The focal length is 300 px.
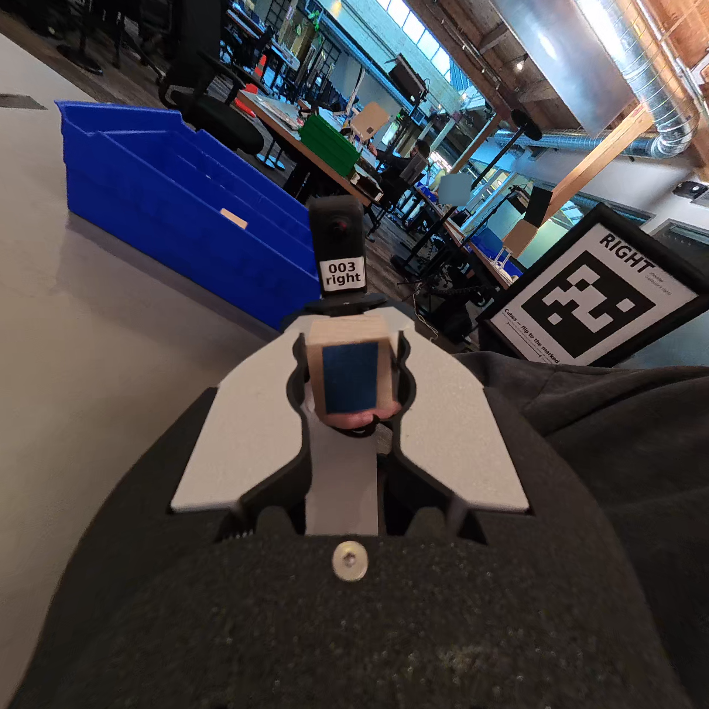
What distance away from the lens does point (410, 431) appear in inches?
3.04

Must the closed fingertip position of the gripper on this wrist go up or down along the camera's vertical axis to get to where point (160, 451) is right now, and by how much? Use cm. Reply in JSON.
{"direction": "down", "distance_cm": 3.3}

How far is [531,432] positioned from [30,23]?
12.399 ft

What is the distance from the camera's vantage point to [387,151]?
3.801m

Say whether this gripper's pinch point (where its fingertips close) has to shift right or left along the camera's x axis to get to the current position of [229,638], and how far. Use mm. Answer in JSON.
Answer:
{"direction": "left", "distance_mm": 16}

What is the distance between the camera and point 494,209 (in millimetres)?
2661

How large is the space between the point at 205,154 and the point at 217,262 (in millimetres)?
228

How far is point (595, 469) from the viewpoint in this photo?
0.329m

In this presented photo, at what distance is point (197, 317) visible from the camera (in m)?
0.336

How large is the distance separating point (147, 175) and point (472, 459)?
0.371m

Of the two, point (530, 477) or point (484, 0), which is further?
point (484, 0)

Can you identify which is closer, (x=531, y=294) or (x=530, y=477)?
(x=530, y=477)

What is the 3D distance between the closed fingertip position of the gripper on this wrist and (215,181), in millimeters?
469

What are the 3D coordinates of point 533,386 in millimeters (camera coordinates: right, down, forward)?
(257, 46, 428)

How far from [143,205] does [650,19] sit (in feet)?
14.119

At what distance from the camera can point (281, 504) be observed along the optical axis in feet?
0.231

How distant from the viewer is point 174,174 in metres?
0.461

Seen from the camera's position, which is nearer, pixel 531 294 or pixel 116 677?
pixel 116 677

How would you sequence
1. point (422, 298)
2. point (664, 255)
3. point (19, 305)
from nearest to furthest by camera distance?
point (19, 305) < point (664, 255) < point (422, 298)

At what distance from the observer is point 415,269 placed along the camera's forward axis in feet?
13.527

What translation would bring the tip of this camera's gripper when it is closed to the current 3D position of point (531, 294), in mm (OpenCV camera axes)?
(384, -120, 499)

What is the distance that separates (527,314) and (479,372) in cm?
26.9

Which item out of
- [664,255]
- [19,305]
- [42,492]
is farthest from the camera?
[664,255]

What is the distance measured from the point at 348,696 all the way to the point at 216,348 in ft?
1.080

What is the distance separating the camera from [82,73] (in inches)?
81.93

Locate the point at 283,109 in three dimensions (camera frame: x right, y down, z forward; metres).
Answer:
(-0.412, -1.412, 1.714)

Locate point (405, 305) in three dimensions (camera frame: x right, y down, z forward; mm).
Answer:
(40, -38, 230)
